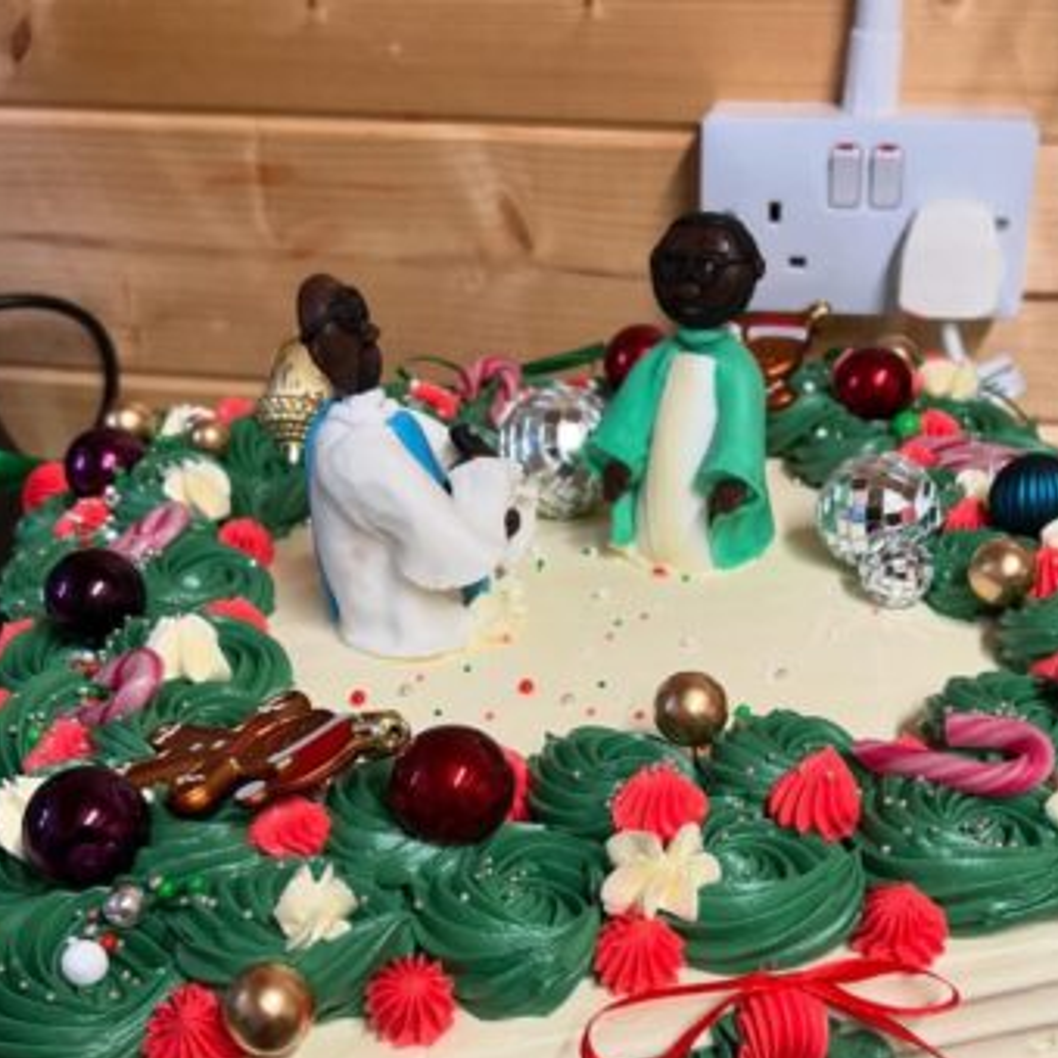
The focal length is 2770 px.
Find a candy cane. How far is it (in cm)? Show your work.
Position in the image: (969, 770)
Endpoints: (857, 757), (1053, 754)
Size in the image = sqrt((1053 - 857)^2 + (757 - 754)^2) = 196 px
Real size ≈ 5.4 cm
Distance = focal length * real size / size in the image = 2770 * 5.4 / 196 = 76.3 cm
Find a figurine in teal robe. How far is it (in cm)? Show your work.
Position in the image: (692, 412)
Endpoints: (679, 571), (707, 216)
Size in the image = sqrt((707 - 679)^2 + (571 - 216)^2) = 356 px
Real size ≈ 11.3 cm
Distance = focal length * real size / size in the image = 2770 * 11.3 / 356 = 87.9 cm
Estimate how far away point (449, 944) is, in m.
0.73
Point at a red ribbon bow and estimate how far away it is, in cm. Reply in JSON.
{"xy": [726, 1000], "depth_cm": 73.4}
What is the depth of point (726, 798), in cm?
77.2
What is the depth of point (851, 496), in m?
0.87
